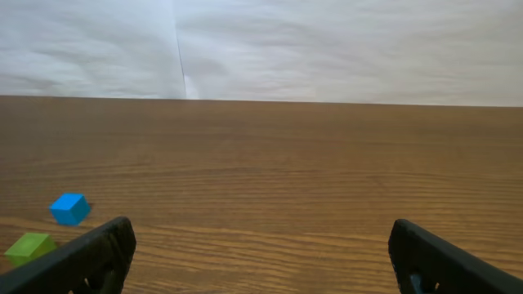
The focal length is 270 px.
Which half of the frame is the better place to drop a tool that must not touch the green cube located at x=35, y=244, right or left?
Answer: right
If this photo were rotated 180 degrees, would the green cube located at x=35, y=244 end up right of centre?
Answer: yes
Should a hand pushing the small blue plastic cube located at x=69, y=208 toward the gripper rest on its left side, camera's view?
Answer: yes
After a quarter turn to the right, which edge would the small blue plastic cube located at x=69, y=208 be closer to, the top or bottom?
Answer: top
